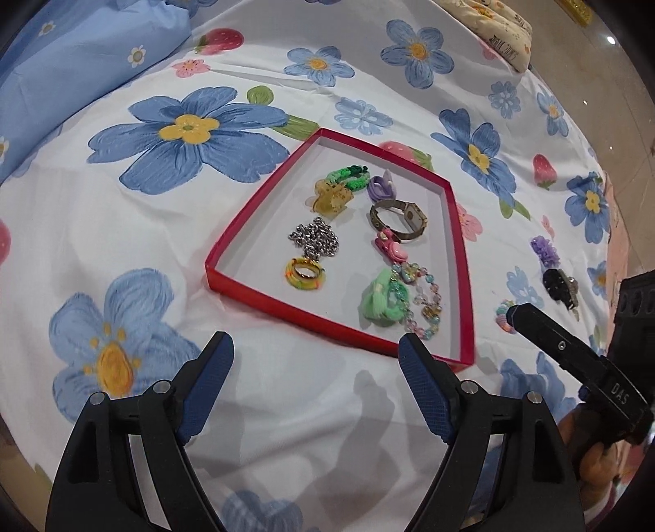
the wristwatch at pixel x=400, y=219 further from lens than the flowered bedsheet at pixel x=102, y=228
True or false?
Answer: True.
What's the depth of the pink clip at pixel x=390, y=248 in this frame?
Answer: Roughly 23.2 cm.
Find the distance between the flowered bedsheet at pixel x=102, y=228 and the pink clip at pixel x=390, y=248.
Answer: Roughly 26.1 cm.
Estimate depth: the spot at x=452, y=331.
Answer: Roughly 20.0 cm.
For this image, is the spot at x=425, y=307 less than 10 cm away from the camera? True or false?
Answer: False.
Any idea how far the spot at x=373, y=124 is from the wristwatch at pixel x=400, y=219?
Answer: Roughly 25.2 cm.
